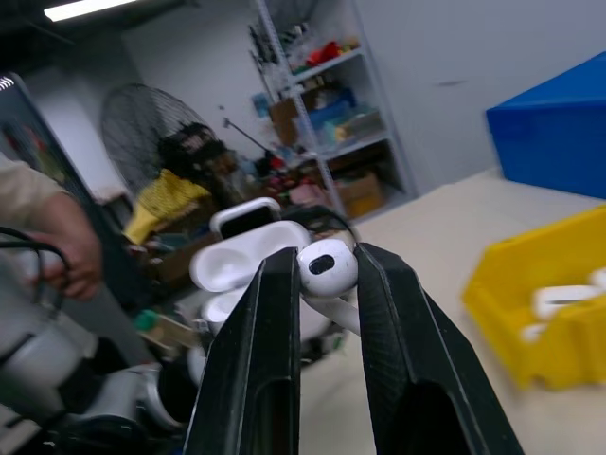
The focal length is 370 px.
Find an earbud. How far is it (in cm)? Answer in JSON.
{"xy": [327, 263], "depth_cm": 9.6}
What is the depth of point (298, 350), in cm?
6.3
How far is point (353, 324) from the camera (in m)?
0.111
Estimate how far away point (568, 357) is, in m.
0.279
